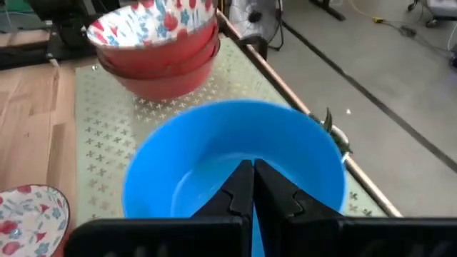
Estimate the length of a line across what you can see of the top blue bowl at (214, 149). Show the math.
Physical size: about 12.1 cm
Edges: (131, 161), (339, 154)
Size in pixels = sqrt((339 - 131)^2 + (161 - 154)^2) = 208 px
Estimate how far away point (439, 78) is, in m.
1.980
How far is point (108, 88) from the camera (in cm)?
48.1
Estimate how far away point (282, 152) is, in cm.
17.1
